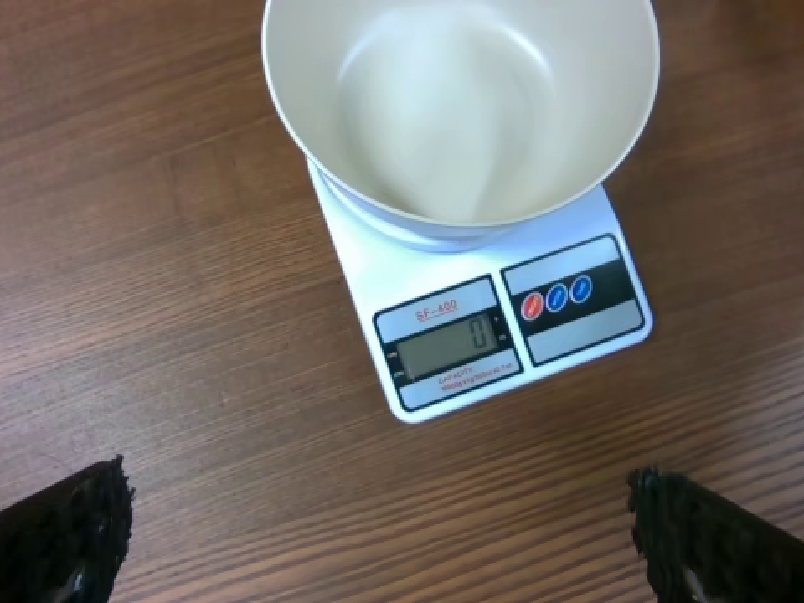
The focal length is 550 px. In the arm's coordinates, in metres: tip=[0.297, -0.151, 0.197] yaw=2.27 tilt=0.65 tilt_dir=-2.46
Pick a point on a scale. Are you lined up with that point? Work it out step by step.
Scale: at (491, 315)
Where the gripper would land if lowered vertically: (390, 438)
Offset right in the image ≈ 0.054 m
Offset up in the image ≈ 0.064 m
Image right, in the arm's axes = (cos(yaw), sin(yaw)) = (cos(2.27), sin(2.27)) = (-0.644, 0.765)
Image up, in the arm's axes = (-sin(yaw), cos(yaw)) = (-0.765, -0.644)
Move = offset right * image right + offset up * image up = 0.054 * (-0.644, 0.765) + 0.064 * (-0.765, -0.644) = (-0.084, 0.000) m
Target = tip + move = (0.297, -0.151) + (-0.084, 0.000) = (0.213, -0.151) m
Distance to move = sqrt((-0.084)^2 + 0.000^2) = 0.084 m
Lined up (within 0.02 m)? 0.084 >= 0.02, so no
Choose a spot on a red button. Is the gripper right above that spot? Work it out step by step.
Red button: at (533, 304)
Where the gripper would land if lowered vertically: (390, 438)
Offset right in the image ≈ 0.077 m
Offset up in the image ≈ 0.071 m
Image right, in the arm's axes = (cos(yaw), sin(yaw)) = (cos(2.27), sin(2.27)) = (-0.644, 0.765)
Image up, in the arm's axes = (-sin(yaw), cos(yaw)) = (-0.765, -0.644)
Move = offset right * image right + offset up * image up = 0.077 * (-0.644, 0.765) + 0.071 * (-0.765, -0.644) = (-0.104, 0.013) m
Target = tip + move = (0.297, -0.151) + (-0.104, 0.013) = (0.193, -0.138) m
Distance to move = sqrt((-0.104)^2 + 0.013^2) = 0.105 m
Lined up (within 0.02 m)? 0.105 >= 0.02, so no
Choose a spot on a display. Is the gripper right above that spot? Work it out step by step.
Display: at (458, 342)
Where the gripper would land if lowered vertically: (390, 438)
Offset right in the image ≈ 0.036 m
Offset up in the image ≈ 0.051 m
Image right, in the arm's axes = (cos(yaw), sin(yaw)) = (cos(2.27), sin(2.27)) = (-0.644, 0.765)
Image up, in the arm's axes = (-sin(yaw), cos(yaw)) = (-0.765, -0.644)
Move = offset right * image right + offset up * image up = 0.036 * (-0.644, 0.765) + 0.051 * (-0.765, -0.644) = (-0.062, -0.005) m
Target = tip + move = (0.297, -0.151) + (-0.062, -0.005) = (0.235, -0.156) m
Distance to move = sqrt((-0.062)^2 + (-0.005)^2) = 0.062 m
Lined up (within 0.02 m)? 0.062 >= 0.02, so no
